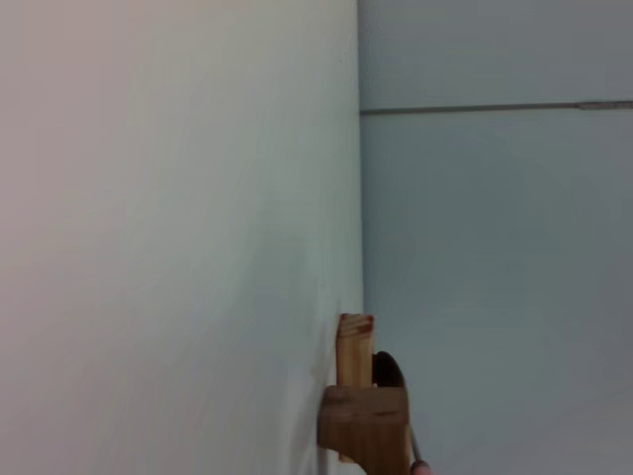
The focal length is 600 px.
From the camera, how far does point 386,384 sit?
25.6cm

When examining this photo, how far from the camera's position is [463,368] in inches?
20.46

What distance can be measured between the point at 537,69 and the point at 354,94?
0.134 metres

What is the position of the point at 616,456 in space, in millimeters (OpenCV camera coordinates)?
(264, 187, 524)

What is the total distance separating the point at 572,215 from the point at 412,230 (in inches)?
4.69

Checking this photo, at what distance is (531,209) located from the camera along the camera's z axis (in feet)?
1.530

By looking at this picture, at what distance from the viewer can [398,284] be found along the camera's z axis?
1.657 feet

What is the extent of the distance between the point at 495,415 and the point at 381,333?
4.80 inches

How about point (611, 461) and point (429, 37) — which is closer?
point (429, 37)

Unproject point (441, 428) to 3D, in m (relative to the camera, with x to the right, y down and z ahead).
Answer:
(0.118, 0.169, 0.542)

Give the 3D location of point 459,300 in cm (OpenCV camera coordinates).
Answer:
(12.4, 5.0, 50.0)

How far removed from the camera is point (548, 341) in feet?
1.637

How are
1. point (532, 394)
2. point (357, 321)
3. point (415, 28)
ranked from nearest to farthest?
point (357, 321), point (415, 28), point (532, 394)

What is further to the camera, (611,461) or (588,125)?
(611,461)

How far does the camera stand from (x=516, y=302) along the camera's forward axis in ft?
1.615

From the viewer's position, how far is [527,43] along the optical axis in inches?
16.99

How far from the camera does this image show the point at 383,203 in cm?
48.5

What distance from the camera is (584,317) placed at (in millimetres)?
487

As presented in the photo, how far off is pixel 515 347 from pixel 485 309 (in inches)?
1.69

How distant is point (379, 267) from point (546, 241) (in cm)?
13.2

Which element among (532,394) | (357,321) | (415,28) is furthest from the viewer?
(532,394)
